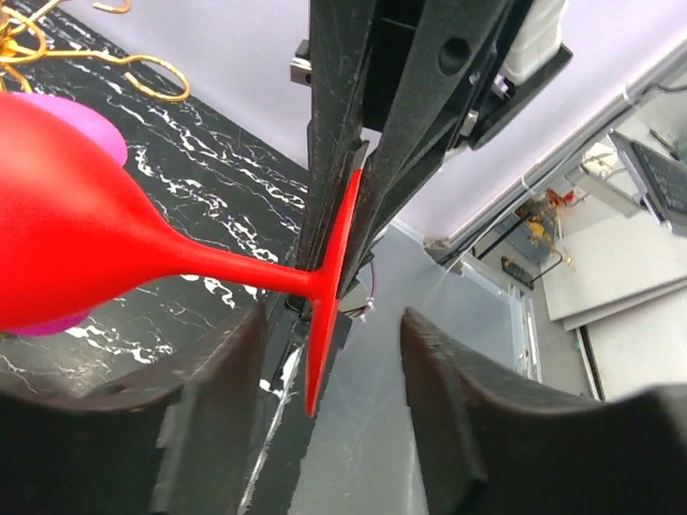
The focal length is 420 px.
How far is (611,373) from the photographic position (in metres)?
2.43

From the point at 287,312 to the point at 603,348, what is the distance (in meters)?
2.59

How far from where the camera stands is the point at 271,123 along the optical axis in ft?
2.82

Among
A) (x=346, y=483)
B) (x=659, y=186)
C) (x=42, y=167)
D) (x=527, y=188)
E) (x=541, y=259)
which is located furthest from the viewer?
(x=541, y=259)

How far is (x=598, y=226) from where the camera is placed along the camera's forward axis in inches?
109.47

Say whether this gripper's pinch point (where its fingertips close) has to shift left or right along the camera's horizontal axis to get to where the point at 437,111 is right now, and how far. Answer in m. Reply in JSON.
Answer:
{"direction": "right", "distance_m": 0.031}

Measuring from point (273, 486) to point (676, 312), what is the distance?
8.621ft

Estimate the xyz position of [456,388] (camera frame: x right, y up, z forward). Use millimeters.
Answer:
(23, -24, 80)

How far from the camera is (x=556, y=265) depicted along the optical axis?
9.665 feet

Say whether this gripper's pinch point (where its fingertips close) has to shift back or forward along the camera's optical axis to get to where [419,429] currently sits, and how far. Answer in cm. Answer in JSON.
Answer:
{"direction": "back", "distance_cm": 3.3}

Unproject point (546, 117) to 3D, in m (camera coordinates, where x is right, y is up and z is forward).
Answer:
(0.370, 0.251, 0.732)

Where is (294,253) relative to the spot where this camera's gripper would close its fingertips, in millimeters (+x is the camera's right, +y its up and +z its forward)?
(-69, 30, 580)

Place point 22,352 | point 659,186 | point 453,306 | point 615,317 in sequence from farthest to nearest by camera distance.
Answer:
point 615,317
point 453,306
point 659,186
point 22,352

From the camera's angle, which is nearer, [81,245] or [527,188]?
[81,245]

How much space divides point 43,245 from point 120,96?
29.18 inches

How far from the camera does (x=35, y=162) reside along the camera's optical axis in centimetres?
10.7

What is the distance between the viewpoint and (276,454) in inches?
20.04

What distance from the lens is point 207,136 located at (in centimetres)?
77.9

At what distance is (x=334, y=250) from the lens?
4.65 inches

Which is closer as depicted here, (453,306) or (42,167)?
(42,167)

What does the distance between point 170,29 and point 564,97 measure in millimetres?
727

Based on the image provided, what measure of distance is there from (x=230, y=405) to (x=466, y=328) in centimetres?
80.8

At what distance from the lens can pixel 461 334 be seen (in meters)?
0.83

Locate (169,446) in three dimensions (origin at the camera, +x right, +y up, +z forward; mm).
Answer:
(-28, -31, 69)

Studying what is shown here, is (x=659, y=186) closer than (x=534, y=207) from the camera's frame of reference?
Yes

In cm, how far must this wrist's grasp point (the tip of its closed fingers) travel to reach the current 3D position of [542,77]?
39.4

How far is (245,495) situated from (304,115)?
0.66 metres
